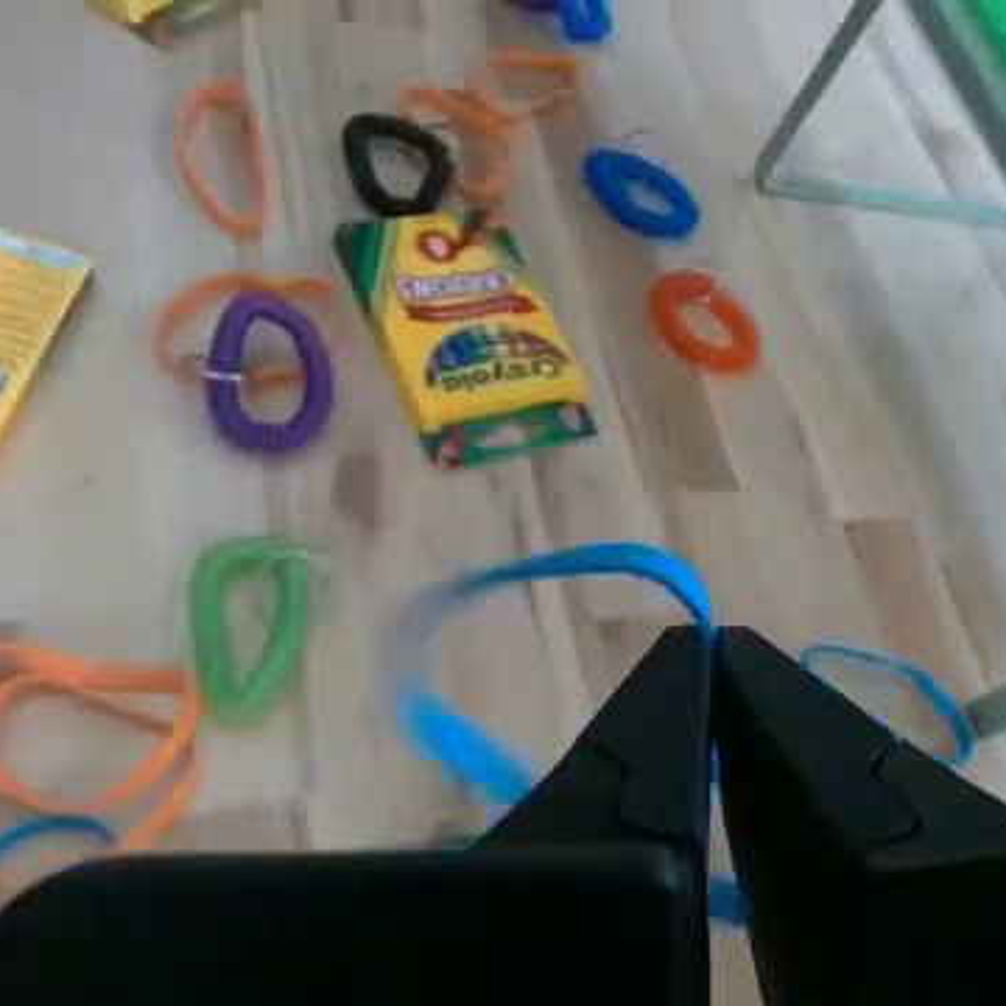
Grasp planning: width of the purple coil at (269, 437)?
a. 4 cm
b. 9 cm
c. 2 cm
a
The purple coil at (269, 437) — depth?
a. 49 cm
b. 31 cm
b
